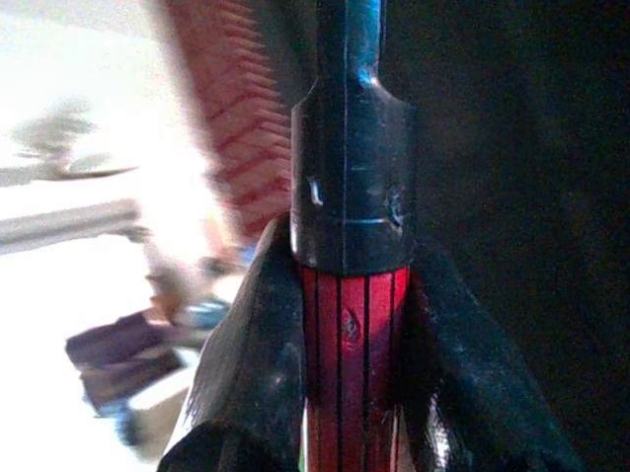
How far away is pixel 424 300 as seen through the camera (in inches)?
2.56

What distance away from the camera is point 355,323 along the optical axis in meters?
0.07

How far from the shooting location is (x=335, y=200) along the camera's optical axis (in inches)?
2.44

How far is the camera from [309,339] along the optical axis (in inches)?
2.79

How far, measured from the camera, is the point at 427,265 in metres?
0.07

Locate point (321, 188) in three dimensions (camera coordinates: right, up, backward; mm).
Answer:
(1, 7, -63)

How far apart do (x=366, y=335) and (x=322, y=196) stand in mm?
24

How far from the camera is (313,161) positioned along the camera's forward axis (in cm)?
6.3

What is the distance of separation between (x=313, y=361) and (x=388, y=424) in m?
0.02

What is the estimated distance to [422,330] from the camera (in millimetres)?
62

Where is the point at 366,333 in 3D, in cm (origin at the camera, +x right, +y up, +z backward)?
(0.9, -1.6, -6.6)

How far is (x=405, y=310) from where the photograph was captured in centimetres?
6.9

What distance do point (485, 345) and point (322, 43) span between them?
0.05 meters

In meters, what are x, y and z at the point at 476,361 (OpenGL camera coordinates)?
(0.023, -0.018, -0.057)

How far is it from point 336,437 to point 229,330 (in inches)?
1.23

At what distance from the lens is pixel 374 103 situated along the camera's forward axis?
0.06m

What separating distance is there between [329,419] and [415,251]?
34 mm
